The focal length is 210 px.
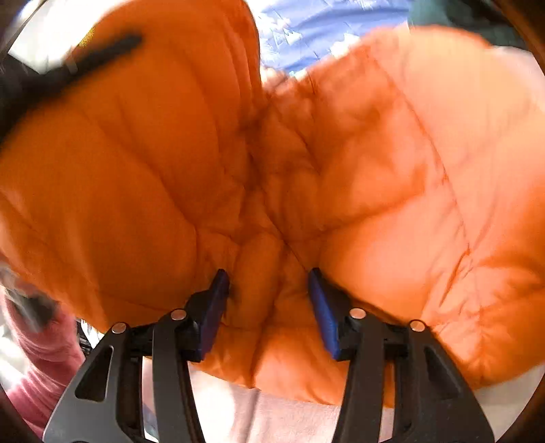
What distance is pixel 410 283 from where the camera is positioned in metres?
0.07

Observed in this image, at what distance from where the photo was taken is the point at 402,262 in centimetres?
7.0

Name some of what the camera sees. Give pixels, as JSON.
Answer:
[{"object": "jacket", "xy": [391, 153]}, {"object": "pink sleeve", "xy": [37, 358]}]

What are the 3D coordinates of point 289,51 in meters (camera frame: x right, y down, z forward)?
(0.092, -0.861, 0.788)

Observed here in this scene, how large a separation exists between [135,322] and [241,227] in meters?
0.08

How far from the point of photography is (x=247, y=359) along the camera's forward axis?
0.281ft

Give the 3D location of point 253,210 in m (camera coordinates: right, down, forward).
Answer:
(-0.010, -0.008, 0.122)

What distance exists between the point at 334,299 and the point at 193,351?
0.06 m

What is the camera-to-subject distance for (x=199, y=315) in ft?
0.23

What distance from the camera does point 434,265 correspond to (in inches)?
2.48

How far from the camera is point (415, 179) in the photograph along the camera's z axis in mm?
77

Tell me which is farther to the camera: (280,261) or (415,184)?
(280,261)

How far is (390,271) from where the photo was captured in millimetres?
72

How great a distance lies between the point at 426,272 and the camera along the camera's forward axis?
0.210 ft

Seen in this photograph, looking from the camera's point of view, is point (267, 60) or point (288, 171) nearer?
point (288, 171)

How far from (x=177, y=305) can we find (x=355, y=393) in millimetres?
89

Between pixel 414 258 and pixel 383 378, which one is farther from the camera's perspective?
pixel 414 258
